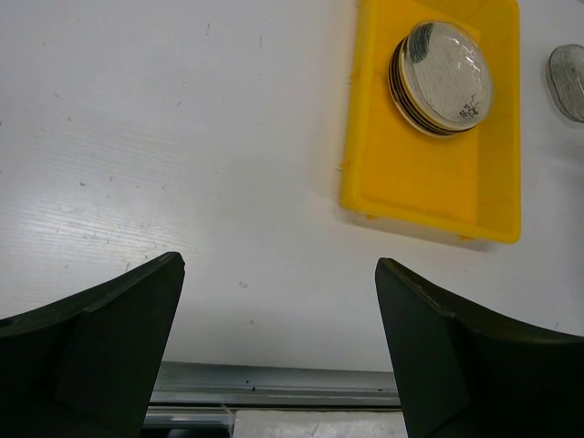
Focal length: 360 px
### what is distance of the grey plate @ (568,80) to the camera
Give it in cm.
62.2 cm.

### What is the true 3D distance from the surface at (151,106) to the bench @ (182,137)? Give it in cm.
4.6 cm.

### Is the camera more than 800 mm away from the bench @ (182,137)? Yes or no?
No.

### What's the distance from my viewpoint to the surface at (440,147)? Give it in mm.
507 mm.

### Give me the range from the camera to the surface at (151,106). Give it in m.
0.384 m.

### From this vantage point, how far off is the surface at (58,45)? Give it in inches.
14.3 in.

